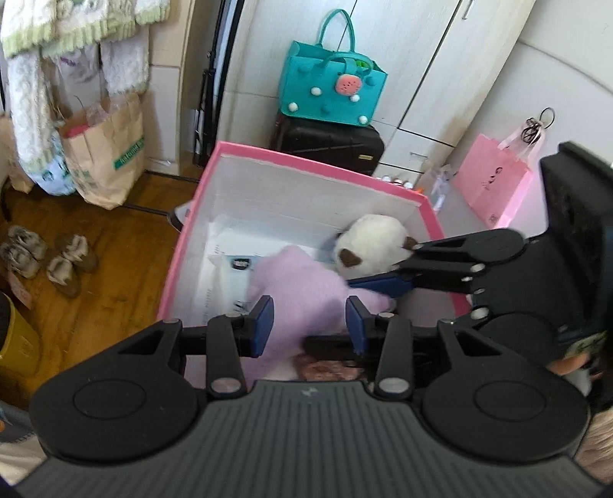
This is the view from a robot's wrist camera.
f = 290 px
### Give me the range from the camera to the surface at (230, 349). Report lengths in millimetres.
Depth: 80 millimetres.

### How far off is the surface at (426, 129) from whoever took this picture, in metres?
Roughly 1.086 metres from the viewpoint.

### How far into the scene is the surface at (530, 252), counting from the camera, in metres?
Close to 0.134 metres.

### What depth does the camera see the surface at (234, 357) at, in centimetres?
Roughly 7.4 centimetres from the viewpoint.

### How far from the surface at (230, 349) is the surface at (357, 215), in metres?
It's about 0.220 metres.

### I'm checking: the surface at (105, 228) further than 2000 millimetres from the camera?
No

